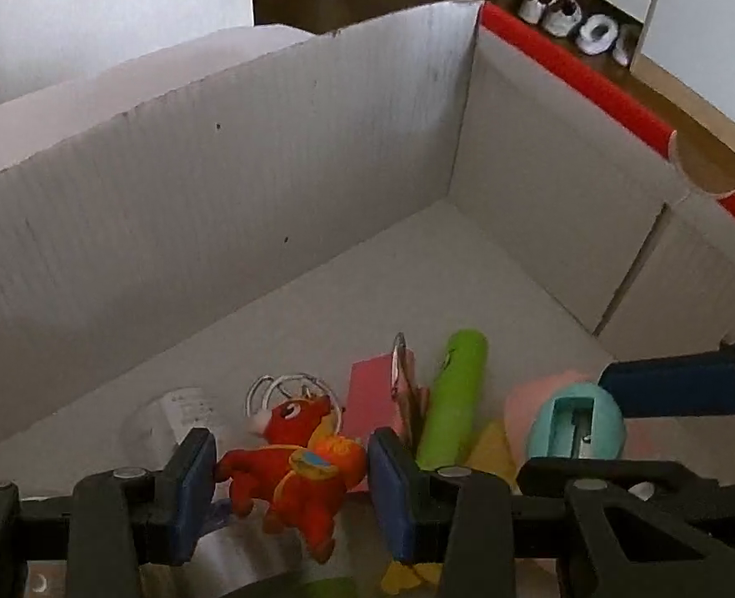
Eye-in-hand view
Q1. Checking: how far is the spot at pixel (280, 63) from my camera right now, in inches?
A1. 7.4 in

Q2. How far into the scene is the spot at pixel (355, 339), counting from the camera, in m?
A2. 0.254 m

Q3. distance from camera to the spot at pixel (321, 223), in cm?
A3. 25.5 cm

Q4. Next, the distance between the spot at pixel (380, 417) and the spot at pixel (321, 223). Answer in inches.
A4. 3.5 in

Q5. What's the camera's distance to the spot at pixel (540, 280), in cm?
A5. 27.5 cm

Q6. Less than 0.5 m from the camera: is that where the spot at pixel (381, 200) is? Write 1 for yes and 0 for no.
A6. 1

